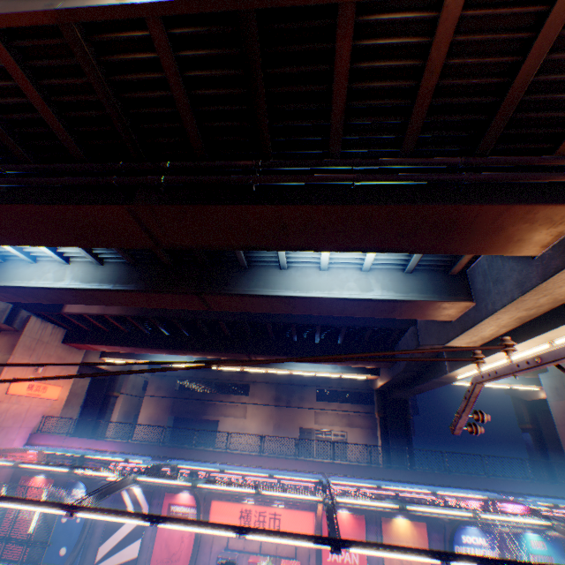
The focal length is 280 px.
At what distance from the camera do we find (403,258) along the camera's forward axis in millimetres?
11406

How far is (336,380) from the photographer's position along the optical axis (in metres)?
41.0

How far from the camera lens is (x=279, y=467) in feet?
62.9

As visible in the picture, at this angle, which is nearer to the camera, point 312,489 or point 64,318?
point 312,489

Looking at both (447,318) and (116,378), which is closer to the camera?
(447,318)

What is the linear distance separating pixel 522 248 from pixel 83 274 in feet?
55.7

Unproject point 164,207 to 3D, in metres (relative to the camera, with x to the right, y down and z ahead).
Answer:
(-3.15, -2.00, 7.56)

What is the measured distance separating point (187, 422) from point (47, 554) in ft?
79.4

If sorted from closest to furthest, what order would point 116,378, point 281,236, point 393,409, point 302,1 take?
point 302,1 < point 281,236 < point 393,409 < point 116,378

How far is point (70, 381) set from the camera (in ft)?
81.5

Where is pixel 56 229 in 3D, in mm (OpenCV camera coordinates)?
(-7092, -1652, 8883)

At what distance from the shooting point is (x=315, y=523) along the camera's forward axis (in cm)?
1764

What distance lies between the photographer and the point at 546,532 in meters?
16.6

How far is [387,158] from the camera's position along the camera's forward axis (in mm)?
7504

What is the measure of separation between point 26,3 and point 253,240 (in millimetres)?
6557

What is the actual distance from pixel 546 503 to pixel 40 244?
2234 cm

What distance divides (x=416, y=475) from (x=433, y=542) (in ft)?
10.9

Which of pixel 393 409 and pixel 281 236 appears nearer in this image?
pixel 281 236

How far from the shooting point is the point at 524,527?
16.8 m

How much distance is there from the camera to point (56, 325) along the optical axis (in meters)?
23.3

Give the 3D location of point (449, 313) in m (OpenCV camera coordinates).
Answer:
(7.28, 1.36, 12.29)

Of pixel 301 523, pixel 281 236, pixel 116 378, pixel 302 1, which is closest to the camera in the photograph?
pixel 302 1

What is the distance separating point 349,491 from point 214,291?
15.2 m
